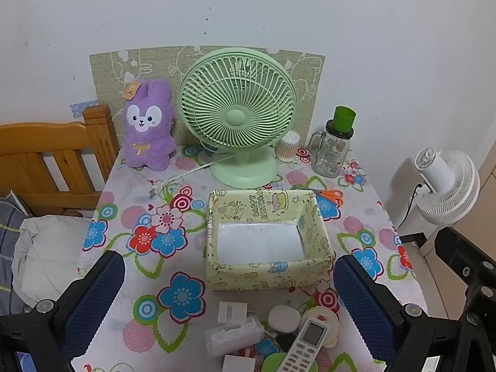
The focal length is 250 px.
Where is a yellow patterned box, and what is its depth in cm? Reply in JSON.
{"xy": [266, 238], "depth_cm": 49.0}
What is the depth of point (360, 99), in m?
0.64
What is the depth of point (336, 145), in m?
0.57
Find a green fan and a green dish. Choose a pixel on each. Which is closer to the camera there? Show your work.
Green fan: pixel (236, 97), depth ≈ 40.0 cm
Green dish: pixel (271, 363), depth ≈ 31.4 cm
Depths: 31.4 < 40.0
Answer: green dish
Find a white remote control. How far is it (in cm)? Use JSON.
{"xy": [305, 347], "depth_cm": 31.4}
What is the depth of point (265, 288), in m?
0.41
